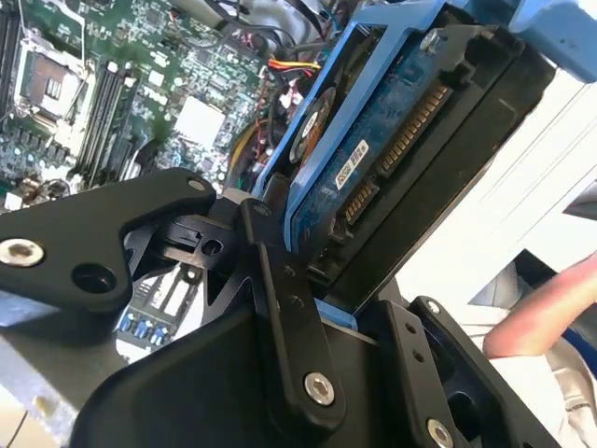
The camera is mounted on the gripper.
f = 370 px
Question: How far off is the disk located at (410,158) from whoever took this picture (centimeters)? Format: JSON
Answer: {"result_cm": 9.5}

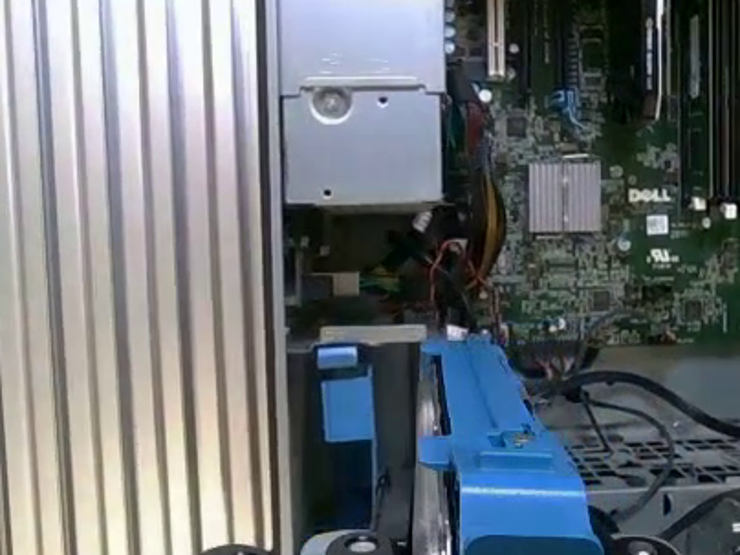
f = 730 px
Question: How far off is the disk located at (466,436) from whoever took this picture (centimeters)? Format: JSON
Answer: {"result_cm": 12.4}

